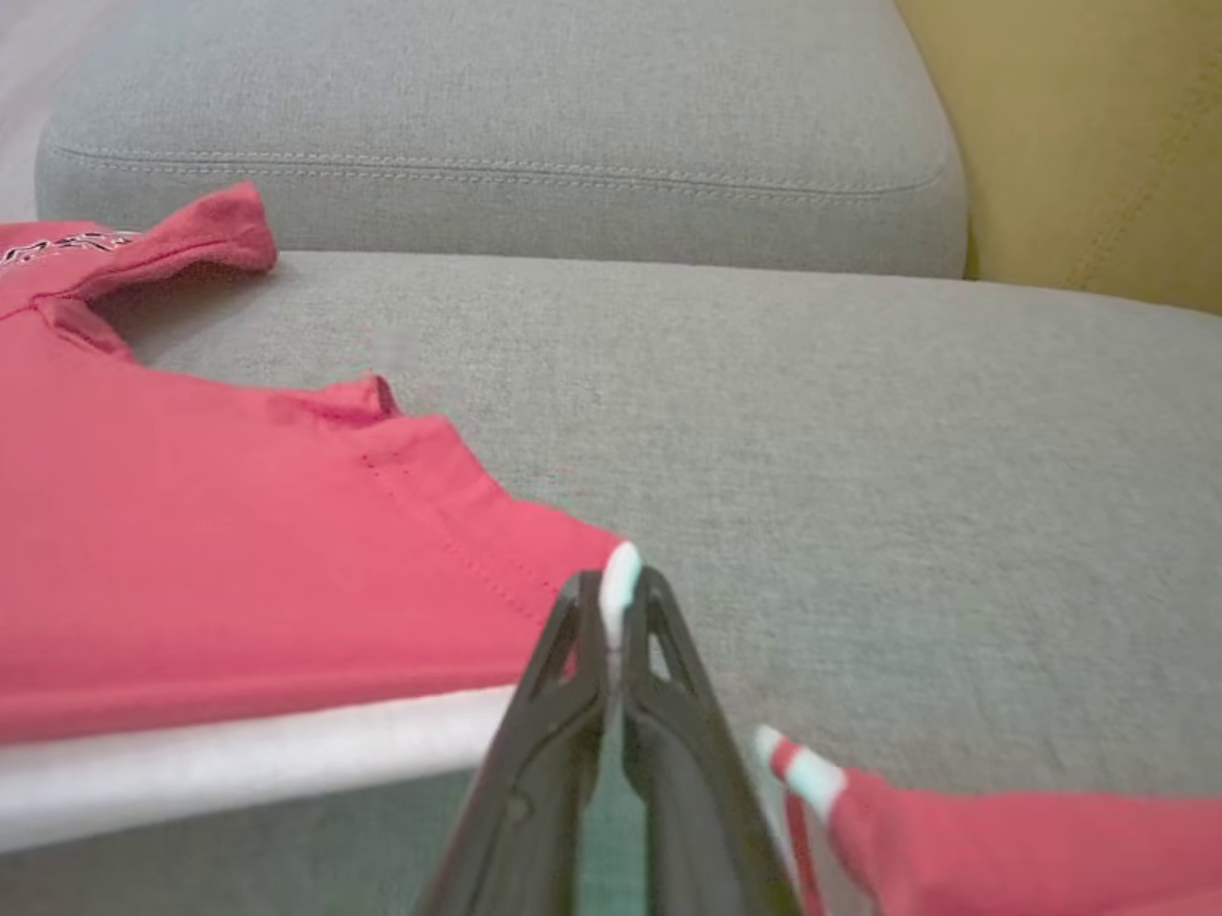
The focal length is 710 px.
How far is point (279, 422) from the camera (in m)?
0.191
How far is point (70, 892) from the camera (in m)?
0.130
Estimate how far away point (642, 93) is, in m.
0.379
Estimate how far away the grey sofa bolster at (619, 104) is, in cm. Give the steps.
Actual span ≈ 50.5 cm
Opposite edges: (74, 79), (947, 119)
Apparent span = √((947 − 74)² + (119 − 79)²) = 874 px
Distance from the camera = focal length × actual span ÷ apparent span = 710 × 50.5 ÷ 874 = 41.0 cm
